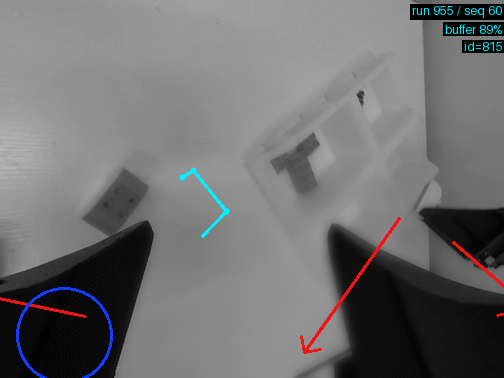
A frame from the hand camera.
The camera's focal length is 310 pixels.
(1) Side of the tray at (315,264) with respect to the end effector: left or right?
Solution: Right.
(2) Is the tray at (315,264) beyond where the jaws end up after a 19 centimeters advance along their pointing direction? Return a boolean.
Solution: False
